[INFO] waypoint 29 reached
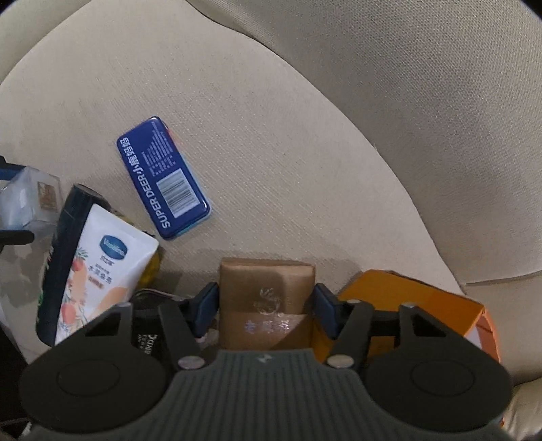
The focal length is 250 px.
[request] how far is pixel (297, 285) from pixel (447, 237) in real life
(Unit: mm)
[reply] about 224 millimetres
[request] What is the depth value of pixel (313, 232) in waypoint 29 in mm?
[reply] about 231 millimetres
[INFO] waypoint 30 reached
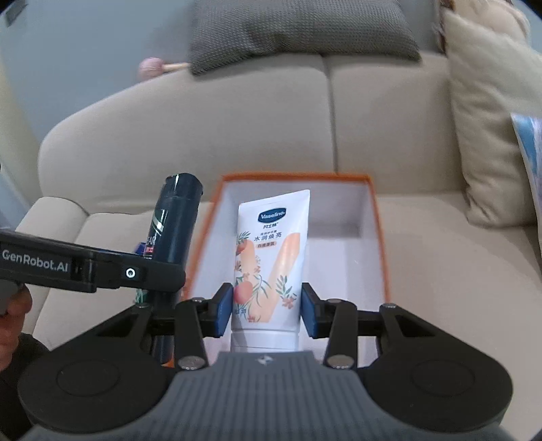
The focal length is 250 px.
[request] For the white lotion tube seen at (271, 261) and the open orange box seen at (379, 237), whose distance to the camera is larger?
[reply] the open orange box
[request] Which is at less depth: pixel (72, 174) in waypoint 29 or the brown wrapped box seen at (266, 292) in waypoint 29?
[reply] the brown wrapped box seen at (266, 292) in waypoint 29
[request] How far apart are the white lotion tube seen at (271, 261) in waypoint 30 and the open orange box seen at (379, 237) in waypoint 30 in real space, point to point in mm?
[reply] about 198 millimetres
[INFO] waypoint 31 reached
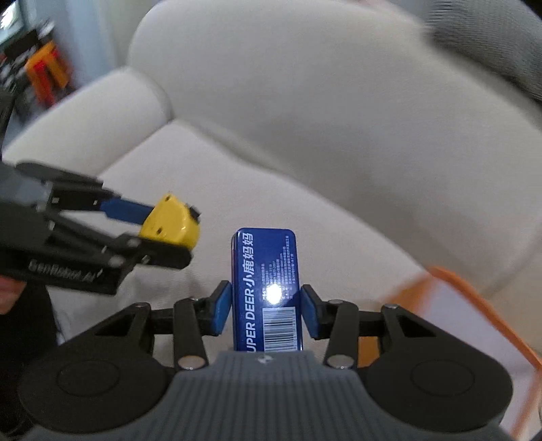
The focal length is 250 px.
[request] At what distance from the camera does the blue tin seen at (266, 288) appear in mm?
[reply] about 136 millimetres
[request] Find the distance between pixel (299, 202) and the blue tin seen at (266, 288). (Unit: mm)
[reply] about 261 millimetres
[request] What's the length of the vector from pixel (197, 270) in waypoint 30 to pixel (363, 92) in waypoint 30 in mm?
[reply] about 432 millimetres
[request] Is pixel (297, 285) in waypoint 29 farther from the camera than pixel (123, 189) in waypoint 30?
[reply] no
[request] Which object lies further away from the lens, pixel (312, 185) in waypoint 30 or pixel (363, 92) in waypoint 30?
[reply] pixel (363, 92) in waypoint 30
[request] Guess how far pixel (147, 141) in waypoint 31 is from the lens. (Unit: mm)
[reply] about 454 millimetres
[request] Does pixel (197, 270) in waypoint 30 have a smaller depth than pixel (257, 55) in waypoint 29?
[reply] no
